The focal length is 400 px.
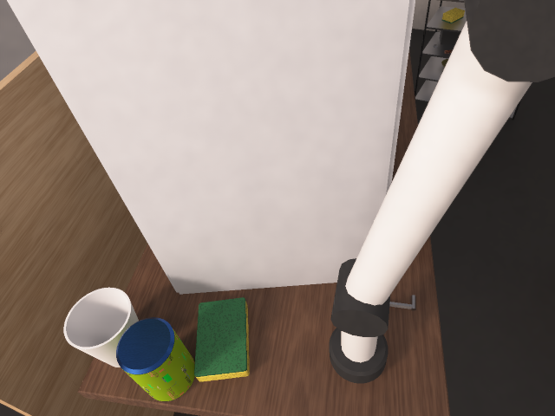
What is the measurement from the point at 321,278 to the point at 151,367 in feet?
0.938

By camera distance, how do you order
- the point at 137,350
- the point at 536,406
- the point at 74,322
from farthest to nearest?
1. the point at 536,406
2. the point at 74,322
3. the point at 137,350

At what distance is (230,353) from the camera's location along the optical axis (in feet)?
1.849

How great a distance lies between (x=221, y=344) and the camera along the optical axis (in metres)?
0.574

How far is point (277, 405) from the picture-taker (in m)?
0.534

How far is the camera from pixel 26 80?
689 mm

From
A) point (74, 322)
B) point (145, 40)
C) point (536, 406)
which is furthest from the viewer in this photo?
point (536, 406)

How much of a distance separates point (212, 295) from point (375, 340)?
283 mm

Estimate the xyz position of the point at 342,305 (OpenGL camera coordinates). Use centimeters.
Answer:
(6.8, -10.2, -41.7)

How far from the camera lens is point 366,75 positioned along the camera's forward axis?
381 mm

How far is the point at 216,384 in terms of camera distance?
56.2 centimetres

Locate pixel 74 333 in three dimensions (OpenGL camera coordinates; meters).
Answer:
(-0.281, -0.173, -0.551)

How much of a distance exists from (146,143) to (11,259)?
0.421 m

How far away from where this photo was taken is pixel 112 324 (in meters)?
0.617

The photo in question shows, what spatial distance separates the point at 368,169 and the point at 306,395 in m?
0.314

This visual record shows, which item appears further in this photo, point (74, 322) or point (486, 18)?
point (74, 322)

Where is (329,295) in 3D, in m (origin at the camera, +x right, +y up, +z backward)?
(0.084, -0.139, -0.636)

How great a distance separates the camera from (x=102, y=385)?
580mm

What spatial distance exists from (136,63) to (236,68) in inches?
3.62

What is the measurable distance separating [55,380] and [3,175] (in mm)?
420

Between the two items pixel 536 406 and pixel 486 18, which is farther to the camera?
pixel 536 406

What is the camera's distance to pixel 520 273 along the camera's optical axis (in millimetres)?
1536

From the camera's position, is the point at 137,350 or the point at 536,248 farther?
the point at 536,248
